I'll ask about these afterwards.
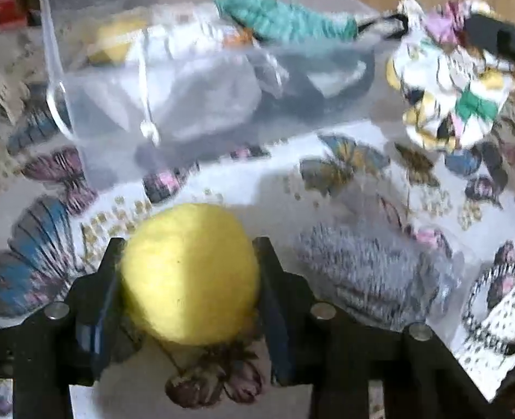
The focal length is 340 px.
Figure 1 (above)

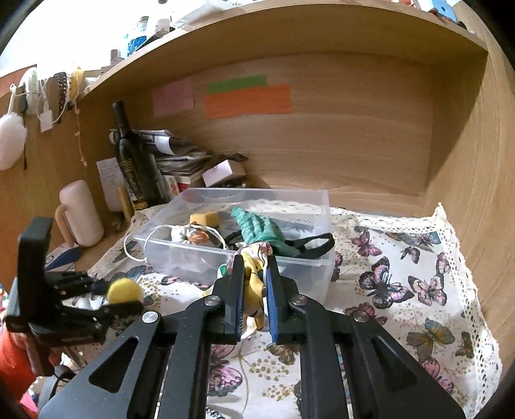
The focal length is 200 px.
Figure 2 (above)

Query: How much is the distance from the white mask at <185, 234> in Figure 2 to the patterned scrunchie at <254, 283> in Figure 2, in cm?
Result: About 16.3 cm, straight-line.
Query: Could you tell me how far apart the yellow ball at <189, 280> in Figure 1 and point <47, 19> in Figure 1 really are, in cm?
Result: Roughly 16.0 cm in a straight line.
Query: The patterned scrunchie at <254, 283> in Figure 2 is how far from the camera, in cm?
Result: 10.1 cm.
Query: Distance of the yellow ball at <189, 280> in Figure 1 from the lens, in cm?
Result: Its depth is about 9.1 cm.
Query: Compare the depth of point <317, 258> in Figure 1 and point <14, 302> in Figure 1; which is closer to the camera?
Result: Pretty sure it's point <14, 302> in Figure 1.
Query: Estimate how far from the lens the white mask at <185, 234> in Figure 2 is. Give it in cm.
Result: 23.8 cm, roughly.
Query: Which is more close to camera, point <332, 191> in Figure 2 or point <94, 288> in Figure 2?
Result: It's point <94, 288> in Figure 2.
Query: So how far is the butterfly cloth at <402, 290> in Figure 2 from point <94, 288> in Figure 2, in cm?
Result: About 39.2 cm.
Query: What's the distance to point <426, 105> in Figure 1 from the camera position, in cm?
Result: Estimated at 14.5 cm.
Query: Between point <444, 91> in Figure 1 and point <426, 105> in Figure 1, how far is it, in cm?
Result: About 1.2 cm.
